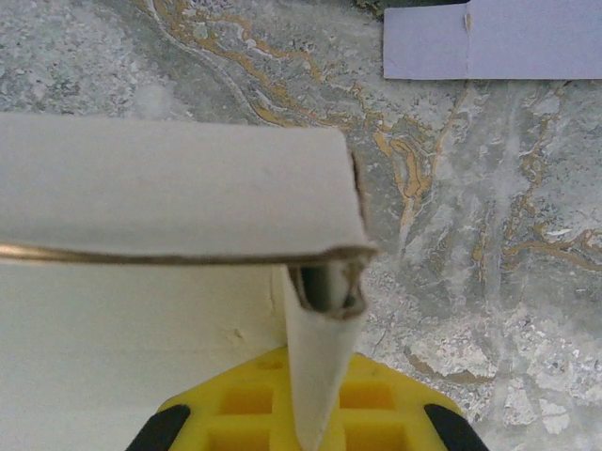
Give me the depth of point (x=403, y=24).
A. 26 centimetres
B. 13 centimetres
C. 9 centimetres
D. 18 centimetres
B. 13 centimetres

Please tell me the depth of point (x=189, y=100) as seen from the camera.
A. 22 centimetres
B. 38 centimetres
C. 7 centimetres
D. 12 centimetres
D. 12 centimetres

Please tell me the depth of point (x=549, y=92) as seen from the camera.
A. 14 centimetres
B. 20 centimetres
A. 14 centimetres

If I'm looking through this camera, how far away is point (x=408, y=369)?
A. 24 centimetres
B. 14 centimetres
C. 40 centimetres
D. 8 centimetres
B. 14 centimetres

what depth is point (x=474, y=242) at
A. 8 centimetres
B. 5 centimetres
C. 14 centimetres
C. 14 centimetres

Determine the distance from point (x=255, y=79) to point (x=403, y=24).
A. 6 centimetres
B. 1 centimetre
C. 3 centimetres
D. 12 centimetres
A. 6 centimetres

